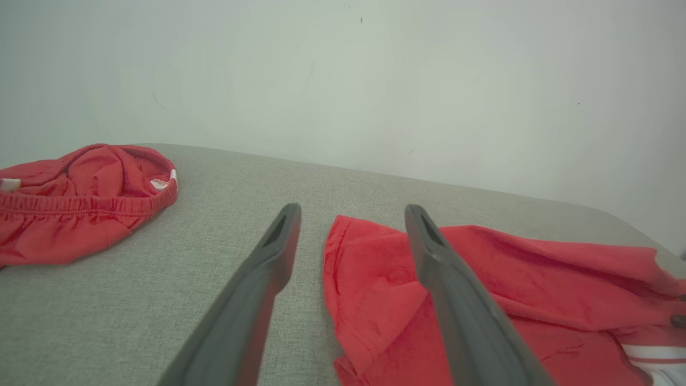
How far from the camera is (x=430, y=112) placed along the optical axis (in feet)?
2.023

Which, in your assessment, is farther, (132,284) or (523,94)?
(523,94)

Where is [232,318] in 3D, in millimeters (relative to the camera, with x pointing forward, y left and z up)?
(61, 27, -27)

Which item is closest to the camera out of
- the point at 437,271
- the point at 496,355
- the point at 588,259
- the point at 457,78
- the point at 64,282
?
the point at 496,355

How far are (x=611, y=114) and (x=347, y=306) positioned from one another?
0.894 m

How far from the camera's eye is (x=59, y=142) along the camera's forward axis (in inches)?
22.86

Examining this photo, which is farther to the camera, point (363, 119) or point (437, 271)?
point (363, 119)

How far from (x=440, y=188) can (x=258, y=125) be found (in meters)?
0.429

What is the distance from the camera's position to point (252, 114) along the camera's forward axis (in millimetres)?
589

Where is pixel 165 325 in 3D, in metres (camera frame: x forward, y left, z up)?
(0.180, 0.127, -0.087)

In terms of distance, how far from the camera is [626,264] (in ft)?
0.733

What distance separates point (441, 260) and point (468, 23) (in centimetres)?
64.5

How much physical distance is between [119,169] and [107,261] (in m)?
0.118

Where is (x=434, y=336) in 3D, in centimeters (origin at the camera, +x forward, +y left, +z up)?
(20.2, -7.2, -10.4)

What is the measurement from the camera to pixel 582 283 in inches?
9.28

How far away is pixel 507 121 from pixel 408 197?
0.440 metres

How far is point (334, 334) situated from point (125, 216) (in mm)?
217

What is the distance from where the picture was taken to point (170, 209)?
0.278 meters

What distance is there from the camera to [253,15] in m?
0.497

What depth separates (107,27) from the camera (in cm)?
48.4

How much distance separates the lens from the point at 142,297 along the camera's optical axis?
192 mm

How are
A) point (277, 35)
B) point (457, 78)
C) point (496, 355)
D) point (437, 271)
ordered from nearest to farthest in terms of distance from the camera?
1. point (496, 355)
2. point (437, 271)
3. point (277, 35)
4. point (457, 78)

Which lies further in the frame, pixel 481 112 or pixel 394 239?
pixel 481 112
